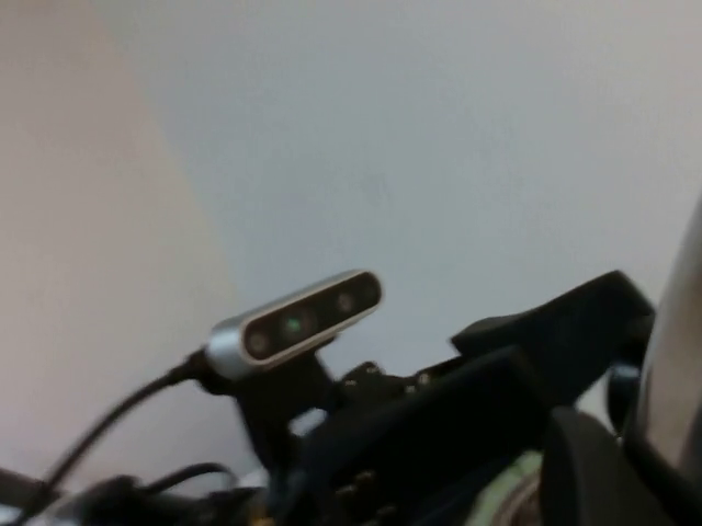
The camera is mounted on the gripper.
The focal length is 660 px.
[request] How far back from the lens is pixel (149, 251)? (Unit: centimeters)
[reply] roughly 79.3 centimeters
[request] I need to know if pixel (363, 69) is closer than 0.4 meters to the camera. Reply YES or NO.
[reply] NO
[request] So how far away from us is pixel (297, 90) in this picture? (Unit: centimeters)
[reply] roughly 73.8 centimeters
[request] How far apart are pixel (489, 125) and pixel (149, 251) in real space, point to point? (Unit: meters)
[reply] roughly 0.415 meters
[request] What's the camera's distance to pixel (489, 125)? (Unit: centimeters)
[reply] roughly 67.7 centimeters
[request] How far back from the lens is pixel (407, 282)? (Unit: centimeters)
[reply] roughly 80.1 centimeters
